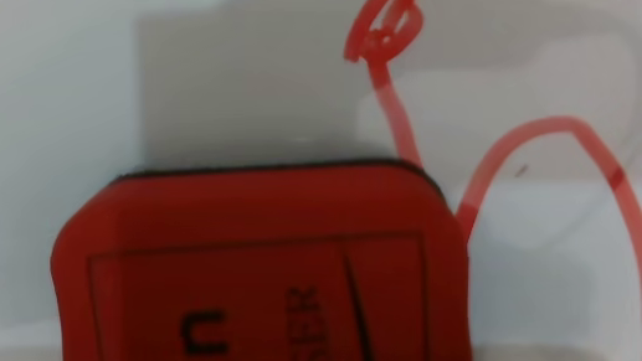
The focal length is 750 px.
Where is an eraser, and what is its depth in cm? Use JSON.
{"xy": [257, 350], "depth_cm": 9.9}
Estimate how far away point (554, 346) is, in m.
0.120
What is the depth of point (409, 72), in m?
0.108
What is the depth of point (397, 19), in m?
0.105
